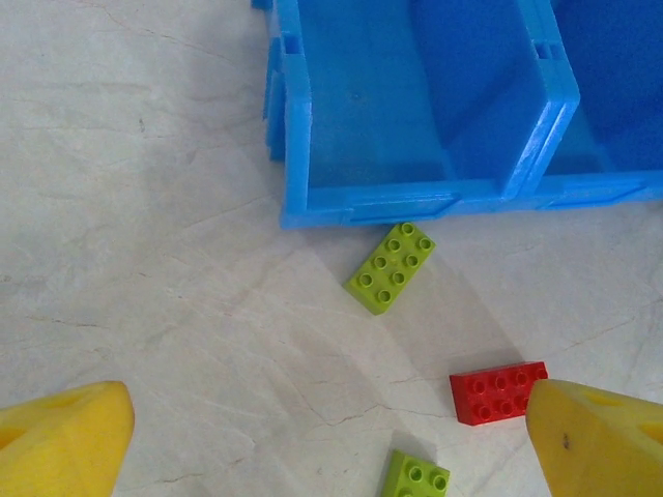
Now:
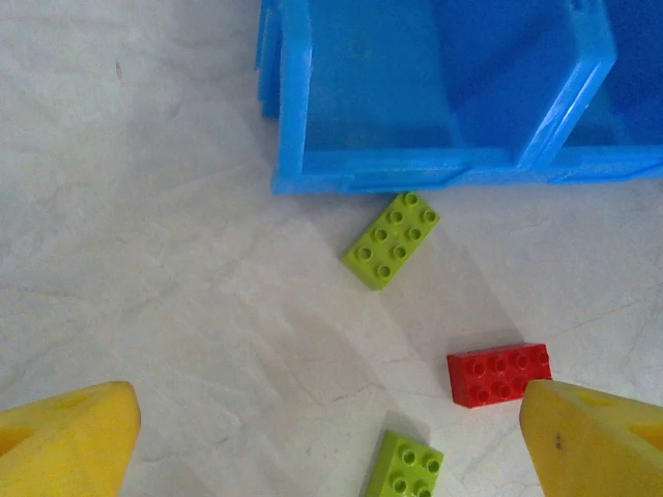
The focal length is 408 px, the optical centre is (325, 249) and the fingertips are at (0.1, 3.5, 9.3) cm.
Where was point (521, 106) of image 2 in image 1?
[502, 140]
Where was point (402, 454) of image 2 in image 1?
[409, 471]
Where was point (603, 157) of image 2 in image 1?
[584, 184]
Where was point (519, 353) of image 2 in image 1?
[518, 371]
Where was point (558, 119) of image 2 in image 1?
[536, 152]
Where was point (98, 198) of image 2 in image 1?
[123, 237]
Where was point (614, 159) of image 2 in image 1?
[595, 186]
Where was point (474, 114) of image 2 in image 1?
[463, 149]
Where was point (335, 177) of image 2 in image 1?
[336, 211]
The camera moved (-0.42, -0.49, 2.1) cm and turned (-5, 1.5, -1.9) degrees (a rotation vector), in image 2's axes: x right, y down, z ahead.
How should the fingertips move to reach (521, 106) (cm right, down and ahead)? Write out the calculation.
Match in image 1: (502, 140)
Lens distortion: small
With the camera's turn undone = (502, 140) rotated by (5, -1.5, 1.9) degrees = (498, 108)
Shift in x = 498 - 521 = -23 px
Pixels from centre = 498 - 325 = 173 px
Depth = (focal length × move right - pixels from centre × move ahead) / shift = (408 × (-0.42) - 173 × 2.1) / (-23) = (-171.36 - 363.3) / (-23) = -534.66 / (-23) = 23.2 cm
Right of the camera ≈ 11.3 cm
Down from the camera ≈ -8.3 cm
From the fingertips = (right, down, depth) - fingertips = (11.3, -8.3, 23.2) - (0.1, 3.5, 9.3) = (11.2, -11.8, 13.9) cm
If I closed now, would that point be between the fingertips? no
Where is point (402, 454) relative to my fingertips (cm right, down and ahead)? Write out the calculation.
Match in image 1: (409, 471)
Lens distortion: small
With the camera's turn undone = (409, 471) rotated by (5, -1.5, 1.9) degrees = (388, 428)
Shift in y = 428 - 454 = -26 px
Pixels from centre = 428 - 249 = 179 px
Depth = (focal length × move down - pixels from centre × move ahead) / shift = (408 × (-0.49) - 179 × 2.1) / (-26) = (-199.92 - 375.9) / (-26) = -575.82 / (-26) = 22.1 cm
Right of the camera ≈ 4.3 cm
Down from the camera ≈ 11.2 cm
From the fingertips = (right, down, depth) - fingertips = (4.3, 11.2, 22.1) - (0.1, 3.5, 9.3) = (4.2, 7.7, 12.8) cm
If I closed now, would that point be between the fingertips? no
